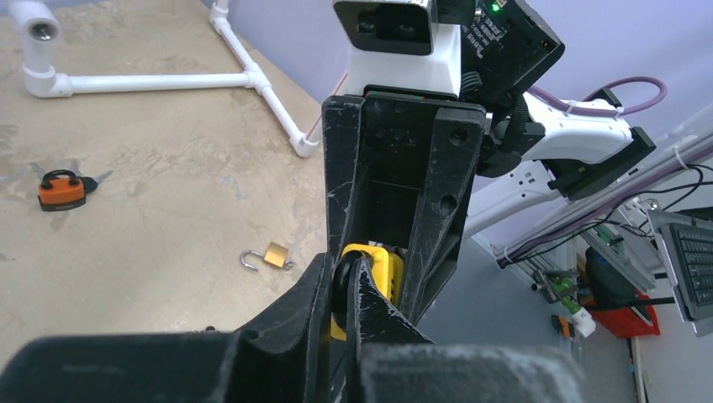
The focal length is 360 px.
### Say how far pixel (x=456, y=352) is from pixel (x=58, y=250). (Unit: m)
Close to 0.557 m.

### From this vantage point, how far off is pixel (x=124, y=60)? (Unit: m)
About 0.638 m from the camera.

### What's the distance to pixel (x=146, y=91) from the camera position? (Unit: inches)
Depth: 24.7 in.

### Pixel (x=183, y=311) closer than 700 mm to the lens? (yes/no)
yes

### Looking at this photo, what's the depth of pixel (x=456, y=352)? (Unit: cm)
3.3 cm.

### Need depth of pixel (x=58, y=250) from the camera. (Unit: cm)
About 43.7 cm from the camera.

